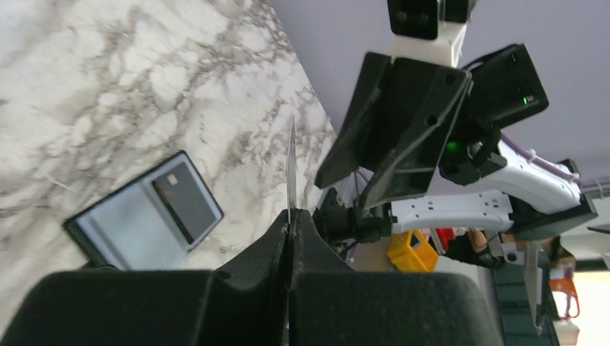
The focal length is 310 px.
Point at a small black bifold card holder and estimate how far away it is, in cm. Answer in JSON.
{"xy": [136, 232], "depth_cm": 30.8}
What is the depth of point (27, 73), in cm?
27.2
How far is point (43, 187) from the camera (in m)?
0.262
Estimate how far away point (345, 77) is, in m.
0.763
